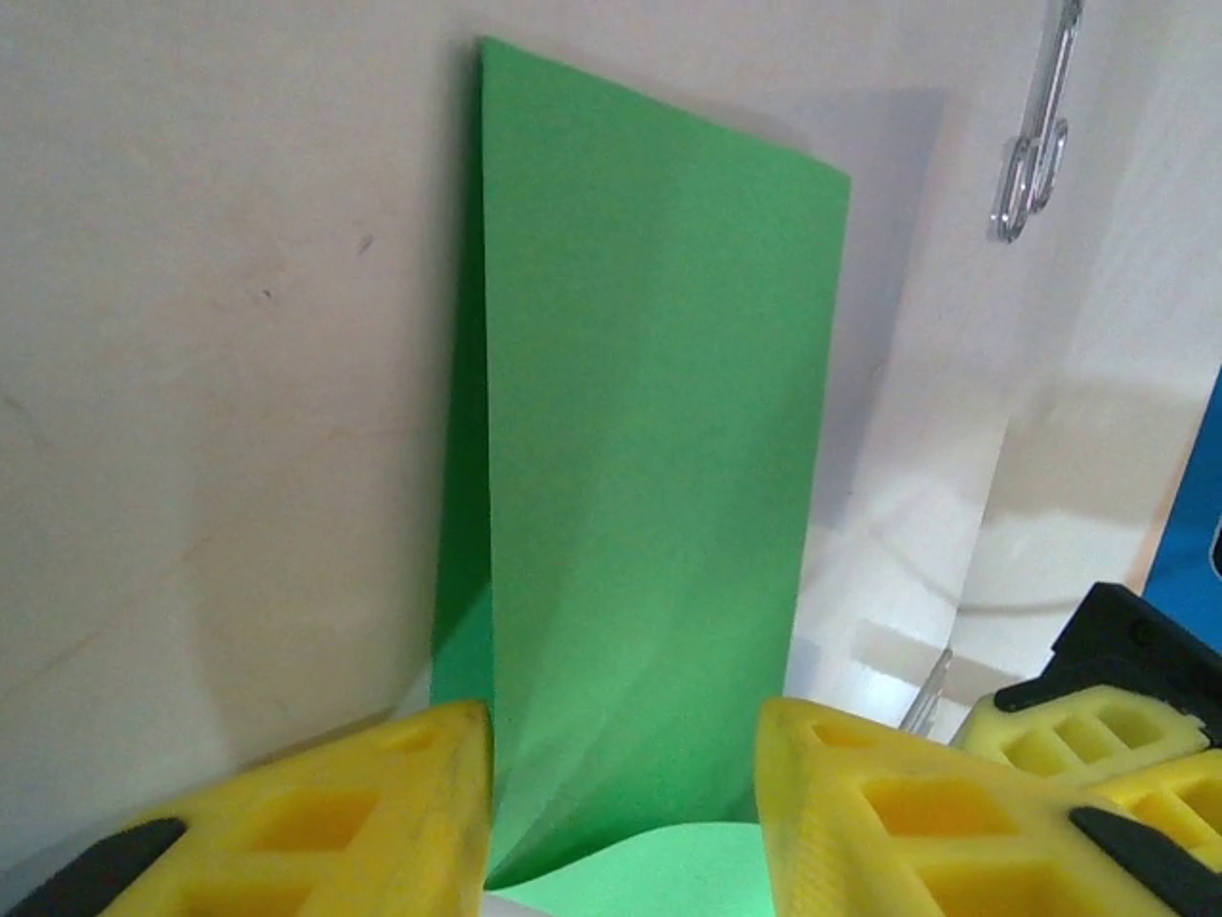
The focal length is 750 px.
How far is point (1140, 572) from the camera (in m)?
0.617
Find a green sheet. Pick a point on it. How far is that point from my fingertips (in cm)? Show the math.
Where the fingertips would meet: at (624, 737), depth ≈ 9.4 cm
Green sheet: at (659, 247), depth ≈ 10.4 cm
Ahead = object depth - fingertip depth = 10.4 - 9.4 = 1.0 cm
Right of the fingertips ≈ 0.5 cm
Down from the fingertips ≈ -6.4 cm
Straight-line distance = √(ahead² + right² + down²) = √(1.0² + 0.5² + (-6.4)²) = 6.5 cm
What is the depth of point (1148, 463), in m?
0.602
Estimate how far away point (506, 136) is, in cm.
8.0
